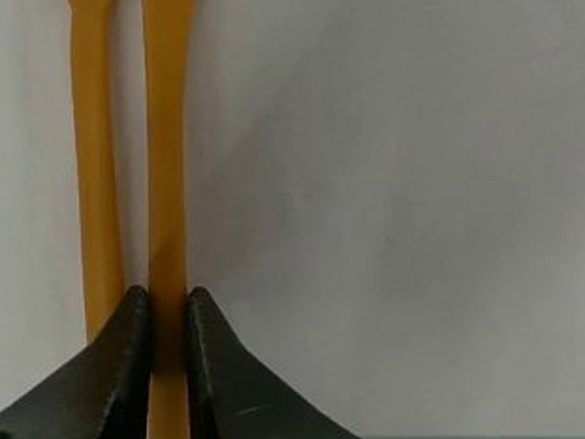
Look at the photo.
| depth of the orange knife at (170, 42) | 0.142m |
| depth order point (260, 426) vs point (501, 240) - farther | Point (501, 240) |
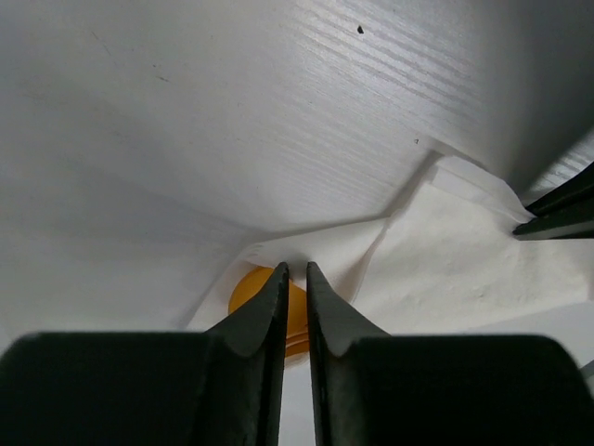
| depth of the paper napkin at (445, 269) | 0.175m |
| depth order point (237, 268) vs the tabletop at (187, 111) - farther | Point (237, 268) |
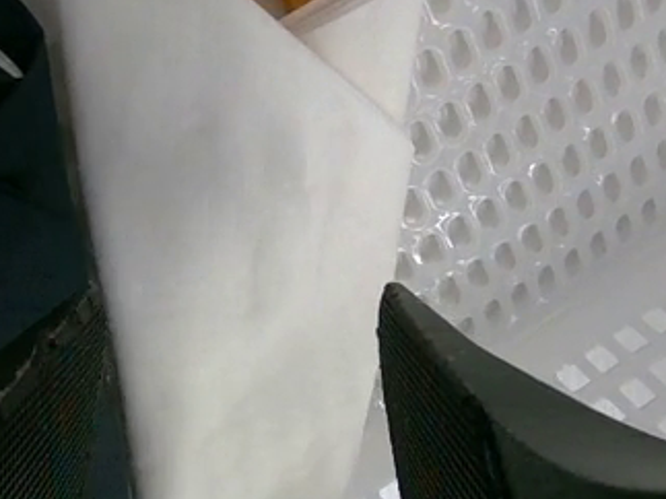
| depth of the white napkin at (221, 178) | 0.170m |
| depth order point (56, 302) vs the basket at (572, 13) - farther | The basket at (572, 13) |
